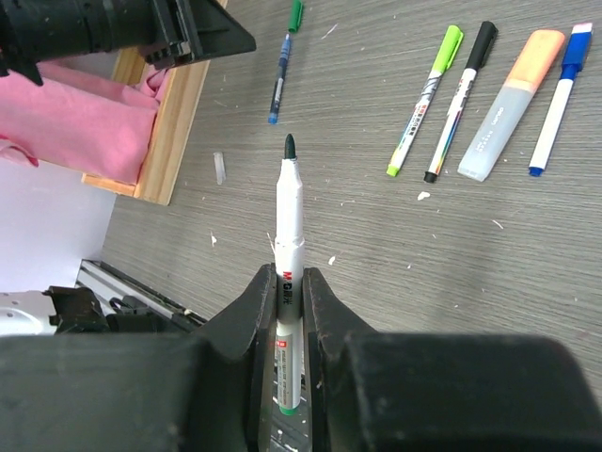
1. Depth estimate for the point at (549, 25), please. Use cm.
28.3 centimeters
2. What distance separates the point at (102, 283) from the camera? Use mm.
651 millimeters
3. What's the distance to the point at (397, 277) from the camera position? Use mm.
321 millimeters
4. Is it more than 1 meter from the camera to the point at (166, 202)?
No
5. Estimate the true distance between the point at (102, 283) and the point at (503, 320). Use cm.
62.7 centimeters
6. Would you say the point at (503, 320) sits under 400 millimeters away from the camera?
Yes
